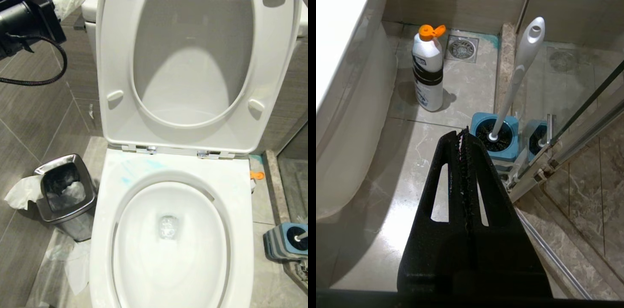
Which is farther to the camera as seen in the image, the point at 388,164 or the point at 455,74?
the point at 455,74

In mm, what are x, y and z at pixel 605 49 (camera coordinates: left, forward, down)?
(-135, 299, -106)

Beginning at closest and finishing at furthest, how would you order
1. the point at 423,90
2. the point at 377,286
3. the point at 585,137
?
the point at 585,137
the point at 377,286
the point at 423,90

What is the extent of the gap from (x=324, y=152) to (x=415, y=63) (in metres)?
0.317

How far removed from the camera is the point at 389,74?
719 mm

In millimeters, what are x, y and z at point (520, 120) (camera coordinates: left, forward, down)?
(-96, 565, -66)

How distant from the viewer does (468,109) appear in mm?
782

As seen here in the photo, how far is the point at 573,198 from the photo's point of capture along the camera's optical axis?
68.7 cm

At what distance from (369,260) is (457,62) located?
59.9 cm

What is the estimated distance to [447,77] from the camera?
2.652 ft

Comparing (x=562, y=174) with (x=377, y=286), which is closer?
(x=377, y=286)

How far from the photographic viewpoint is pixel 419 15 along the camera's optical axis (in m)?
0.837

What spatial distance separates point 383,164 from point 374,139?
0.215 feet

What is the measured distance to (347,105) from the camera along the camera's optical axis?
15.57 inches

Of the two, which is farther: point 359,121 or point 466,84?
point 466,84

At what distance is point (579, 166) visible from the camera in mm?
725

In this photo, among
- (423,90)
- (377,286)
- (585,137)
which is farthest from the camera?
(423,90)

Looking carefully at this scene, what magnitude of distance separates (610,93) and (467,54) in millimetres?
640

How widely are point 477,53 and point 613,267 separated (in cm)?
66.7

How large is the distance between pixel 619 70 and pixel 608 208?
50.6cm

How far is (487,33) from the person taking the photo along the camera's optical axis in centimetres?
88.2

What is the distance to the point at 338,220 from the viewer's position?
612 mm

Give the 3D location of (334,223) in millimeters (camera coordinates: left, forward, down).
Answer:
(322, 609, 164)
